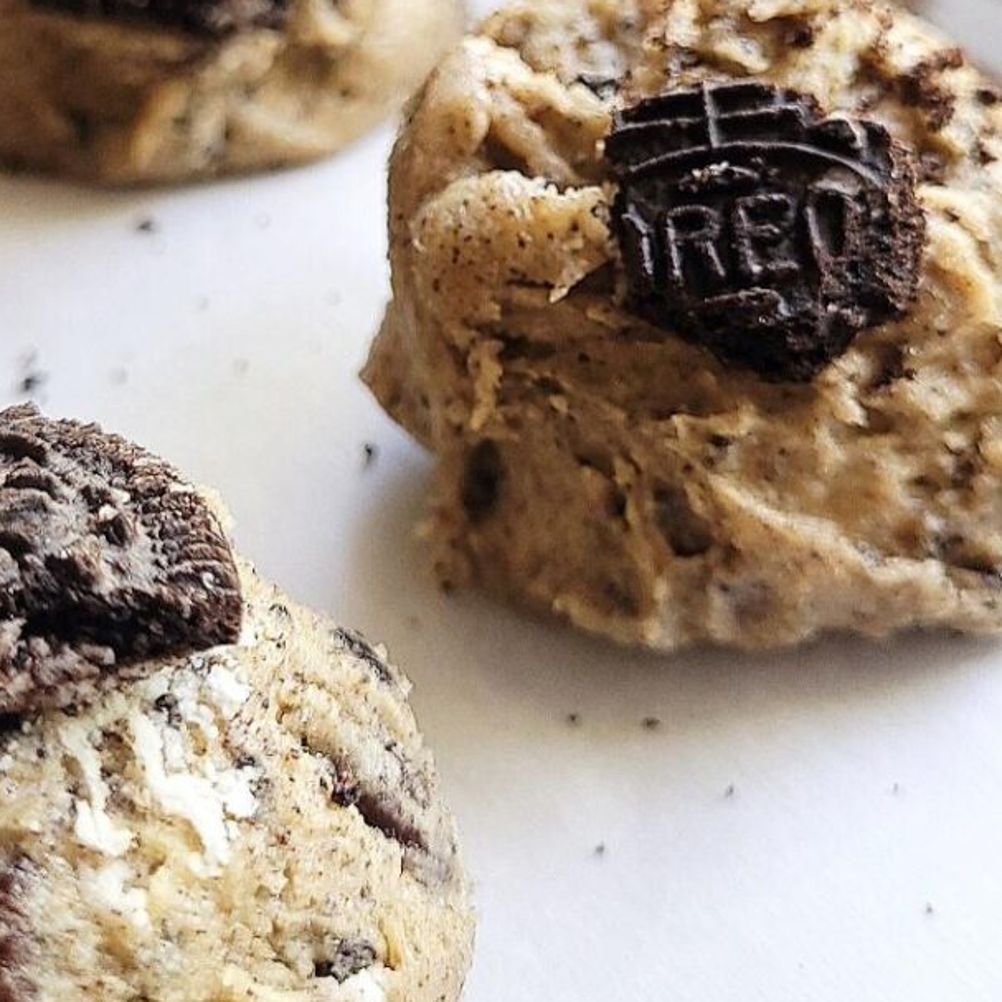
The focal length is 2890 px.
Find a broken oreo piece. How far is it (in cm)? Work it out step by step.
Location: (763, 223)
Edges: (604, 142), (912, 301)
Apparent size = sqrt((912 - 604)^2 + (301 - 142)^2) = 347 px
Actual size: about 2.5 cm
Depth = focal length * actual size / apparent size = 2890 * 2.5 / 347 = 20.8 cm
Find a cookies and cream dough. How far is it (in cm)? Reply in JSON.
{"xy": [737, 311], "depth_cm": 20.6}
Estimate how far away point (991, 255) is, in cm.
21.8
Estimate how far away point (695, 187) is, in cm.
20.9
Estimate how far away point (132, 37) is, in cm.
26.1
